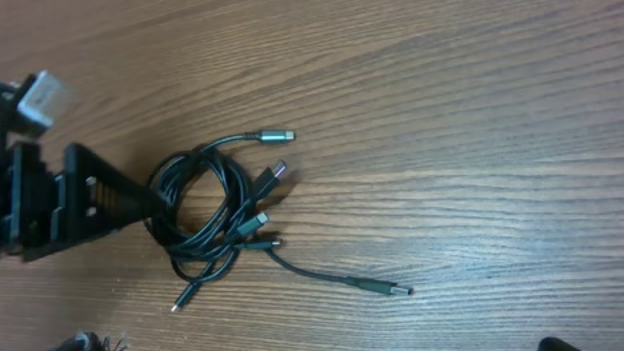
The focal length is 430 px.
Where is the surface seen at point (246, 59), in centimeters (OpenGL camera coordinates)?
(-6.5, 11.5, -43.8)

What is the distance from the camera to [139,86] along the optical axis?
48.7 cm

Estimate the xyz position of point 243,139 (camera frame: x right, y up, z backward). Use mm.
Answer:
(-63, 33, -405)

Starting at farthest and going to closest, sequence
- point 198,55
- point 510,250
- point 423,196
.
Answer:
point 198,55
point 423,196
point 510,250

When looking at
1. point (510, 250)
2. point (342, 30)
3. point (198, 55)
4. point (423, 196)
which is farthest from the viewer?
point (198, 55)

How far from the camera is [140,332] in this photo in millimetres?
391

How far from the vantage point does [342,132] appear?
371 mm

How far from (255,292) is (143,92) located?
262 mm

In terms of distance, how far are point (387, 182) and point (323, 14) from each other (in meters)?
0.18

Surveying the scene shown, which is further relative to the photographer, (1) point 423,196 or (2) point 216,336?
(2) point 216,336

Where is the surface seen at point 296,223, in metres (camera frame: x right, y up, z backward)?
(-0.013, -0.040, -0.363)

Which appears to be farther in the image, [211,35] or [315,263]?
[211,35]

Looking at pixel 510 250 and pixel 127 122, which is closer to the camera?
pixel 510 250

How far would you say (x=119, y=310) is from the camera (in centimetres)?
40.7

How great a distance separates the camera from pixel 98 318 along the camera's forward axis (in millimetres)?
414

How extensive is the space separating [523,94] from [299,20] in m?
0.22

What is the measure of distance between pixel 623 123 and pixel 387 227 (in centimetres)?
17.8

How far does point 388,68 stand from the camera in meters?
0.37

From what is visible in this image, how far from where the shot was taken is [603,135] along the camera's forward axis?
0.956 ft

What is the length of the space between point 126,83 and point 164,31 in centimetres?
7.3

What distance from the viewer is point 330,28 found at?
16.11 inches

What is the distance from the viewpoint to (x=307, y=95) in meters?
0.40

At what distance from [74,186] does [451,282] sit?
0.870 feet
